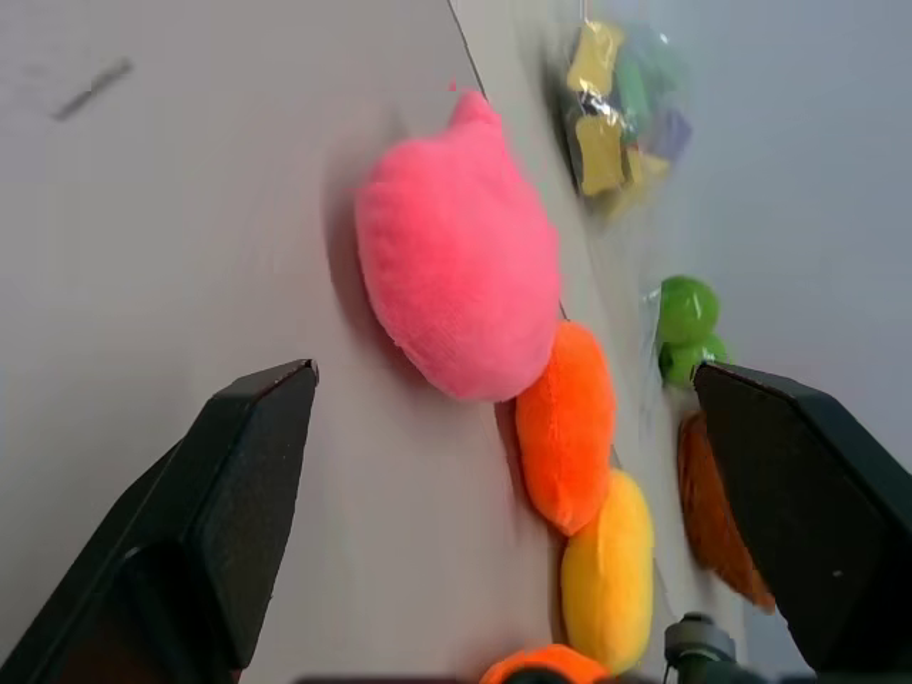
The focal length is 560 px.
The width across the orange plush at [565, 413] works out to 45 millimetres.
The longest side of the orange plush at [565, 413] is approximately 99 millimetres.
Of the pink toy and the orange plush at [565, 413], the one nearer the lens is the pink toy.
